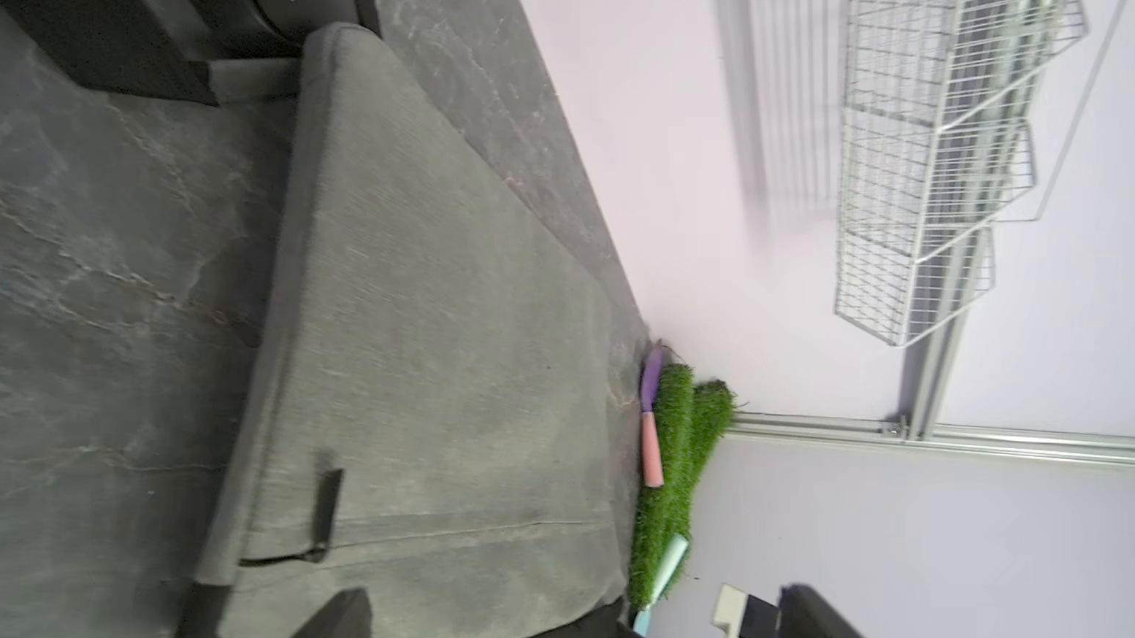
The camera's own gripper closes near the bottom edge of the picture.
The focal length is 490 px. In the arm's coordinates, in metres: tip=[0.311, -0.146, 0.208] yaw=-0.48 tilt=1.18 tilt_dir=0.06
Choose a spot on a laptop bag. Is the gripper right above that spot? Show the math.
Laptop bag: pixel (433, 361)
Where the gripper would land: (83, 490)
Gap right in the image ≈ 0.108 m
Gap up in the image ≈ 0.044 m
Image right, in the arm's axes = (cos(yaw), sin(yaw)) = (cos(-0.48), sin(-0.48)) = (0.887, -0.462)
Image up, in the arm's axes = (-sin(yaw), cos(yaw)) = (0.462, 0.887)
Move = gap right × image right + gap up × image up = 0.108 × (0.887, -0.462) + 0.044 × (0.462, 0.887) = (0.116, -0.011) m
Target = tip + move = (0.311, -0.146) + (0.116, -0.011) = (0.427, -0.157) m
Length of the move = √(0.116² + (-0.011)²) = 0.117 m
Lined up (within 0.02 m)? 0.117 ≥ 0.02, so no
